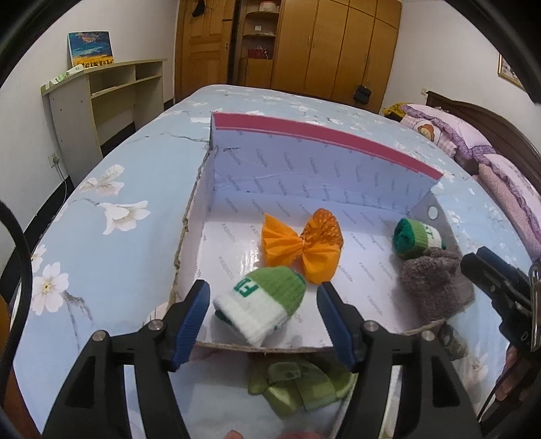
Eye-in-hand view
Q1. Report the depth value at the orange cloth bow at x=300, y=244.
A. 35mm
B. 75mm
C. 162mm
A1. C. 162mm

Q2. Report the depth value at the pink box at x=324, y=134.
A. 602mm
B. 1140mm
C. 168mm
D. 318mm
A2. C. 168mm

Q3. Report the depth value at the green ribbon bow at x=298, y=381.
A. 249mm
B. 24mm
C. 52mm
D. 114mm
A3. D. 114mm

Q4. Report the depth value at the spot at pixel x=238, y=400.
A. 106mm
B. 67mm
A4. A. 106mm

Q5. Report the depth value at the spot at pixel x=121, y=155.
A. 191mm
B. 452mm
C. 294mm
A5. C. 294mm

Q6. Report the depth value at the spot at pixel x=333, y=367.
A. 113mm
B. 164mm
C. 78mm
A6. A. 113mm

